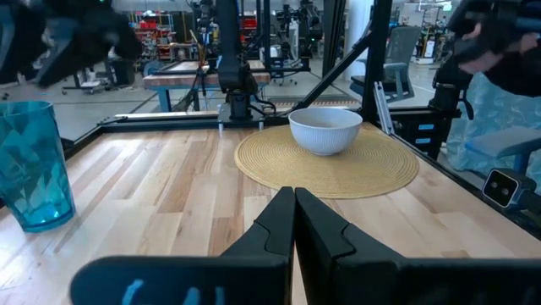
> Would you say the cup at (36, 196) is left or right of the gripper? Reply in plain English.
Left!
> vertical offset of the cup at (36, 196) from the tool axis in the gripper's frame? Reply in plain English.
It's 11.7 cm down in the gripper's frame.
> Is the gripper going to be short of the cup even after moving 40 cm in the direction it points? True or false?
False
